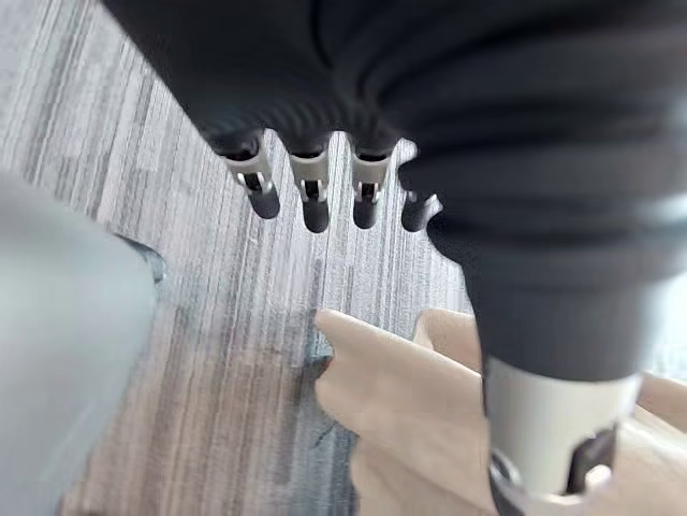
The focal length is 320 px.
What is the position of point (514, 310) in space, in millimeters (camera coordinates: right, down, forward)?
(33, 8, 65)

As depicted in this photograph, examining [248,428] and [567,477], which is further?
[248,428]

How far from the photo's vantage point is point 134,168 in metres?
0.500

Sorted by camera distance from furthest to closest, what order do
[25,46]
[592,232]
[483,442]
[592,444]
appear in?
[25,46] → [483,442] → [592,444] → [592,232]

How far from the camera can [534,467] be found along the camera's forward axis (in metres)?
0.092

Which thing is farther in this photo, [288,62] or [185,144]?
[185,144]

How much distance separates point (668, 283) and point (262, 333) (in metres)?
0.543

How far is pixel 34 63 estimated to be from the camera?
46.4 centimetres

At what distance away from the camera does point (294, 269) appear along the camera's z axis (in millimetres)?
575

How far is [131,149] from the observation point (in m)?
0.500

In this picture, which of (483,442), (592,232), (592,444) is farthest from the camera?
(483,442)

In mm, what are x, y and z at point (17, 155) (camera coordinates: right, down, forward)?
(-468, -160, 449)

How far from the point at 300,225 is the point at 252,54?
529 millimetres

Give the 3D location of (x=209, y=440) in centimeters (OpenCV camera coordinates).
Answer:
(-21.8, 26.3, 50.0)

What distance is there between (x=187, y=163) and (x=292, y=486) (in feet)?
1.824

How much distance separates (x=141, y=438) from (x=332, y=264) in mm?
391

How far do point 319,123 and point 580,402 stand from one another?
94 millimetres

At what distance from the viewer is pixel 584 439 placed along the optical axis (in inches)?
3.28

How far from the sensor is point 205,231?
52.8cm

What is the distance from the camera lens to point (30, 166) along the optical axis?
0.453m

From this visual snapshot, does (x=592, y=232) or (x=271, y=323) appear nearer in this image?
(x=592, y=232)

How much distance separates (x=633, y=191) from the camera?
4.6 cm

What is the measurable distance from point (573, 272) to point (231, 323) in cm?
53.7
